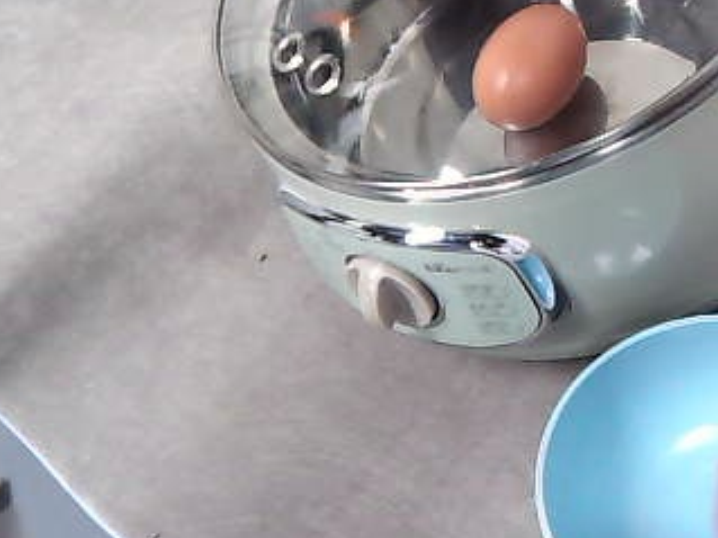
Depth of the point at (345, 334) minus depth of the steamer at pixel (631, 228), in meters? Number only. 0.150
I want to know how far the plate at pixel (701, 453) is from the camera. I need it in meters. Number only. 0.380
does the brown egg at pixel (530, 61) sit further than 0.7 m away from the lens no
is the point at (370, 84) closer than 1.1 m to the camera yes
How far from the camera would you say the point at (374, 332) is, in meters? Number only. 0.488
What's the depth of the point at (291, 248) in this frame, in meters? Number only. 0.539
distance from camera to the point at (671, 52), in meters? Number only. 0.475
depth of the point at (298, 95)
I need it in meters. Number only. 0.427
